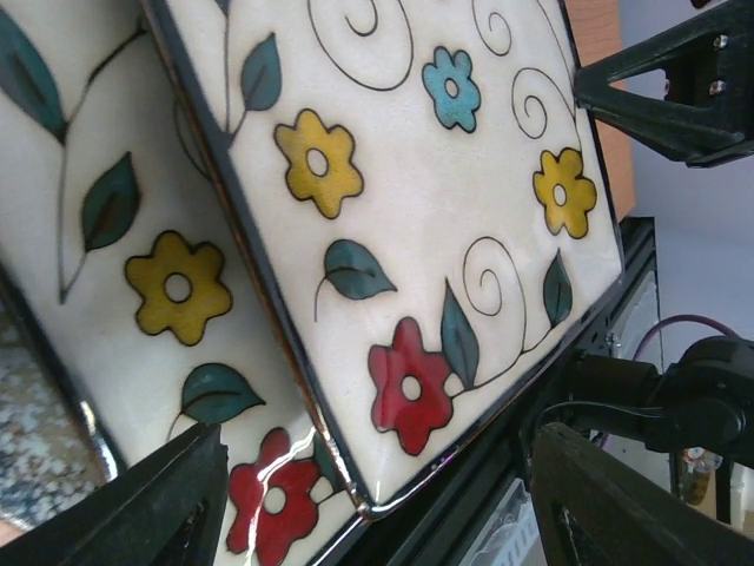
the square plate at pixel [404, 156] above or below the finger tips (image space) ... above
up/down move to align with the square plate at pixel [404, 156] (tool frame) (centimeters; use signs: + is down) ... -4.3
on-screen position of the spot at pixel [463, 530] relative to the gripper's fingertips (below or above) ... below
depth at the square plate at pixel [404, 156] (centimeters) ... 17.1
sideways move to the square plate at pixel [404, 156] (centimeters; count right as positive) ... 0.9
